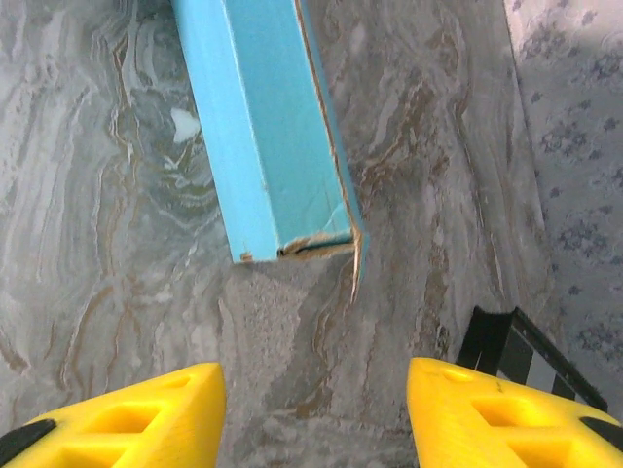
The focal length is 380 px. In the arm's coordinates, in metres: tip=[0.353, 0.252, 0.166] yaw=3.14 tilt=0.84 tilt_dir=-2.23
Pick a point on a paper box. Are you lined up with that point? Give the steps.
Paper box: at (263, 127)
Going straight down, the gripper lands at: (169, 340)
Error right in the image: about -0.006 m (as if seen from straight overhead; perspective puts the point's pixel right of the landing spot)
Error up in the image: about 0.072 m
Image right, in the arm's axes = (cos(yaw), sin(yaw)) = (cos(3.14), sin(3.14)) = (-1.000, 0.002)
Image up, in the arm's axes = (-sin(yaw), cos(yaw)) = (-0.002, -1.000)
Move = error right * image right + error up * image up = -0.006 * (-1.000, 0.002) + 0.072 * (-0.002, -1.000) = (0.006, -0.072) m
Target = tip + move = (0.353, 0.252) + (0.006, -0.072) = (0.359, 0.180) m
Length of the move = sqrt(0.006^2 + (-0.072)^2) = 0.072 m
Lined up (within 0.02 m)? 0.072 >= 0.02, so no
